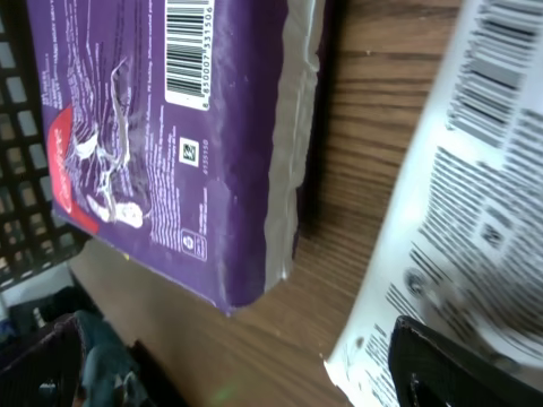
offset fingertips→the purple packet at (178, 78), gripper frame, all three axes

0.017 meters to the left, then 0.059 meters up, then 0.046 meters forward

